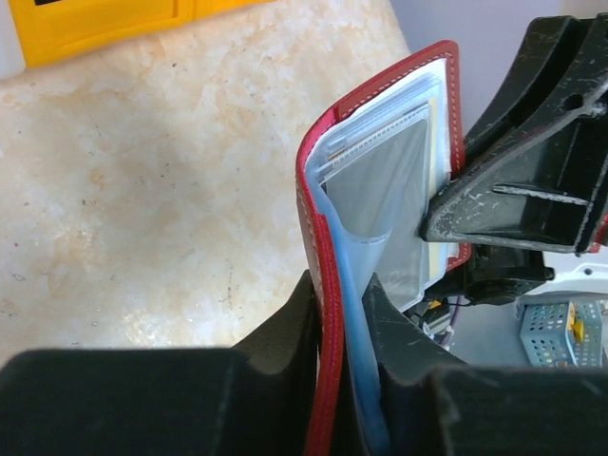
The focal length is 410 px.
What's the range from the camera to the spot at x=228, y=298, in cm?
31.8 centimeters from the camera.

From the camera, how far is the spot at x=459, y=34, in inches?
Looks like 24.3 inches.

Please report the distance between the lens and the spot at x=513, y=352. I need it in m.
Looks like 0.690 meters.

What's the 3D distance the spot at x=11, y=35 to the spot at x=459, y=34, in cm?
59.6 centimeters or so.

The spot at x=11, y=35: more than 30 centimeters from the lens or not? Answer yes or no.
No

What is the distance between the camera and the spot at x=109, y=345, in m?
Somewhere near 0.255 meters.

